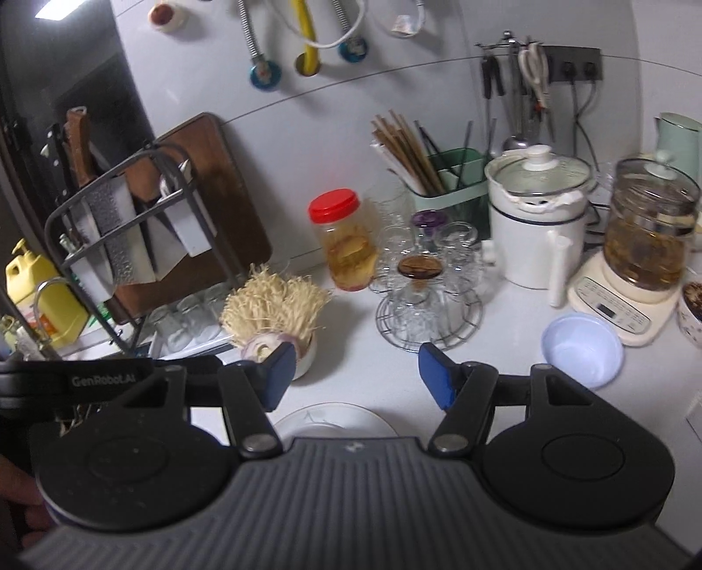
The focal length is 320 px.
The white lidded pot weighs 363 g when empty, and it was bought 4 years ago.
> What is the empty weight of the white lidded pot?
The white lidded pot weighs 363 g when empty.
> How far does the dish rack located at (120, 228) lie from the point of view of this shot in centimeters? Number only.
39.5
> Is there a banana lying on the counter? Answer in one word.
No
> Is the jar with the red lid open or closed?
Closed
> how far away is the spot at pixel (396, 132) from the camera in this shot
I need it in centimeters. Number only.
49.2
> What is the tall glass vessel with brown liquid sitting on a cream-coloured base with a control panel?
It is an electric glass kettle.
